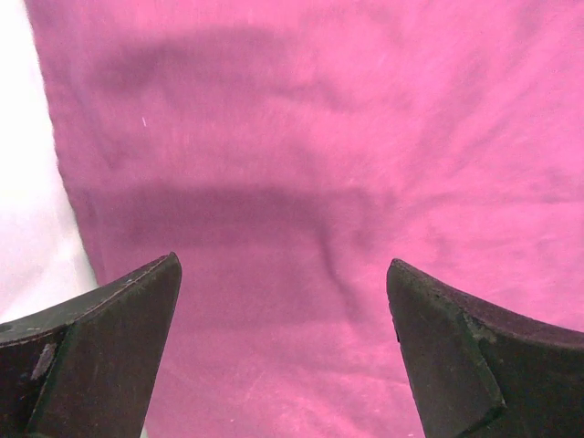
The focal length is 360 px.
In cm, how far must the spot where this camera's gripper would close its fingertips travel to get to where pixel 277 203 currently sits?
3.9

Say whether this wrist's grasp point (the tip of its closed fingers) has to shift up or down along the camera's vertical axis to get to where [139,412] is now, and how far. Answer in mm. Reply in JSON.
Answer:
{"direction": "down", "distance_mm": 41}

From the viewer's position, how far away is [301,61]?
0.150 metres

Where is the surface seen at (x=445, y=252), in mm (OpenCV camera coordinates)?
(82, 16, 182)

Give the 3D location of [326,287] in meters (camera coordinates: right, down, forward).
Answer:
(0.022, 0.036, 0.195)

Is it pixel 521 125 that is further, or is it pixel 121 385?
pixel 521 125

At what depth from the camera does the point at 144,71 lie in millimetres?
155

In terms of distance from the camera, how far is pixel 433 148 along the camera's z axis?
16.1 cm

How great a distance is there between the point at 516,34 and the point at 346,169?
0.086 m

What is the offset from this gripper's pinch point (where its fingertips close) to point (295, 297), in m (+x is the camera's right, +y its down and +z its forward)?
(0.007, 0.023, 0.049)

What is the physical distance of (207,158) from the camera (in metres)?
0.169

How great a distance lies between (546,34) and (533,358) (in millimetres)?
141

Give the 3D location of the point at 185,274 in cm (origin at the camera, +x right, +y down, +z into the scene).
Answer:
(-5.5, 2.9, 19.7)

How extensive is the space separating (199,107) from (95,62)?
0.159 ft

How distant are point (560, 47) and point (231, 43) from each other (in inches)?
5.27

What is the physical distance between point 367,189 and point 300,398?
0.144 meters

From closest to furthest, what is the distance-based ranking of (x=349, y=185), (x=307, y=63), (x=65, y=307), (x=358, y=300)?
(x=65, y=307), (x=307, y=63), (x=349, y=185), (x=358, y=300)

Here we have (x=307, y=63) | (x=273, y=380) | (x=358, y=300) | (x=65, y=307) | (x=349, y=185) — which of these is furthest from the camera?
(x=273, y=380)

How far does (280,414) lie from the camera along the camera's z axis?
0.234 m

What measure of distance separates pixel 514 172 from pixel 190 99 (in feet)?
0.496

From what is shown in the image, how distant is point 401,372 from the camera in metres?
0.216

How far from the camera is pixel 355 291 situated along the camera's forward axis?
0.639 feet

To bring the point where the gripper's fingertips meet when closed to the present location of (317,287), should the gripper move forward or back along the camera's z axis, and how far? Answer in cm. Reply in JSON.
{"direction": "forward", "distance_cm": 4.6}

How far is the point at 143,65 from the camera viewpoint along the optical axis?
154 mm

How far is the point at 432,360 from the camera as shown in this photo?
10.2 cm
